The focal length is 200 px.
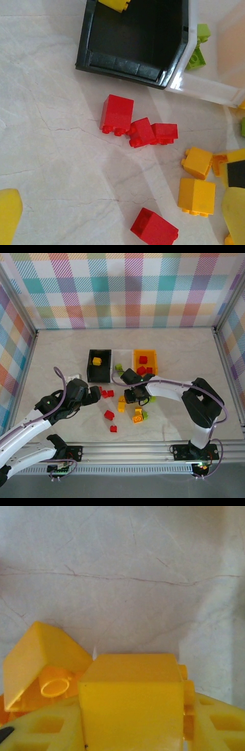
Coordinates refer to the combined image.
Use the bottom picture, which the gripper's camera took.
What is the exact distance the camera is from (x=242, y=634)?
0.095m

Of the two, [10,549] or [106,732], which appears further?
[10,549]

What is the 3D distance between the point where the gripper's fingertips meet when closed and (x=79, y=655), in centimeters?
3.8

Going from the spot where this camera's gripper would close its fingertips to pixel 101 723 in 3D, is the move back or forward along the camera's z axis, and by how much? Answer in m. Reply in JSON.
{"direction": "back", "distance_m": 0.020}

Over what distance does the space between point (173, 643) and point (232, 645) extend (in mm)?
29

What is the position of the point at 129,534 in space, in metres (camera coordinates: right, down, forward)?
(0.003, -0.045, 0.096)

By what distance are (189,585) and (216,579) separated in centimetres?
1.3

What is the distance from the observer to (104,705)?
7.2cm

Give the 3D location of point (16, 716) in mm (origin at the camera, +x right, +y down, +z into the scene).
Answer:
(-50, 42, 98)

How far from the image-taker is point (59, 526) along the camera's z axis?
102mm

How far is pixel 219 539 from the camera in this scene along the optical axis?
89 mm

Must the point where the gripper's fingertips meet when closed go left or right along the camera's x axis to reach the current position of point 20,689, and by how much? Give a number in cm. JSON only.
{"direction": "left", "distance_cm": 5.0}

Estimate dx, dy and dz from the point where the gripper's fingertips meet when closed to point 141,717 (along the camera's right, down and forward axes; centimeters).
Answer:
(0.0, -0.4, -2.2)

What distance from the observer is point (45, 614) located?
11.2 centimetres

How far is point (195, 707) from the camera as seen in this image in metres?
0.072

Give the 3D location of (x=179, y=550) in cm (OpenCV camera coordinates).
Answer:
(2.7, -3.7, 9.3)

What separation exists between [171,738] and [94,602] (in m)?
0.071

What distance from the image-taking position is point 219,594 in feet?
0.307

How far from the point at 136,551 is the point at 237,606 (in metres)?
0.056

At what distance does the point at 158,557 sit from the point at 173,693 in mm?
63

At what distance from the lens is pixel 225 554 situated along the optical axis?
90 mm

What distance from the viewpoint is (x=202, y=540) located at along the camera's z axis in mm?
91

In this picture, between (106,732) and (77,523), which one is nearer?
(106,732)

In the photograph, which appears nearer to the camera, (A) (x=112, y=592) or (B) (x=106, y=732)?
(B) (x=106, y=732)

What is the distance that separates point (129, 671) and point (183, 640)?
37 mm
